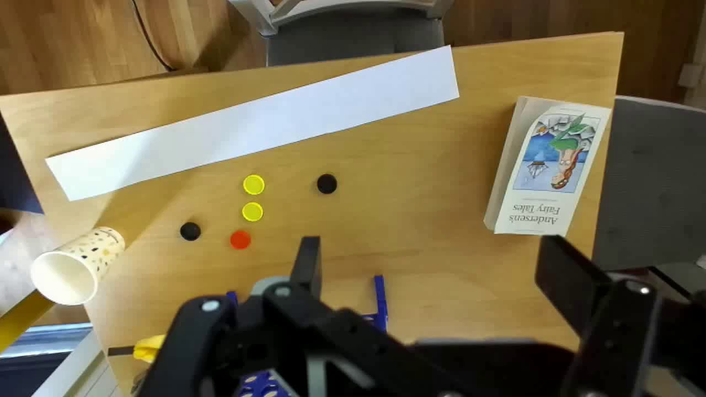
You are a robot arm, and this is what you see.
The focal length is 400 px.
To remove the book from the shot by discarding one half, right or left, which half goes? right
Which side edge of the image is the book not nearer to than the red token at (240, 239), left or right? left
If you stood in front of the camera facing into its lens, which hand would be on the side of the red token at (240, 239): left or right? right
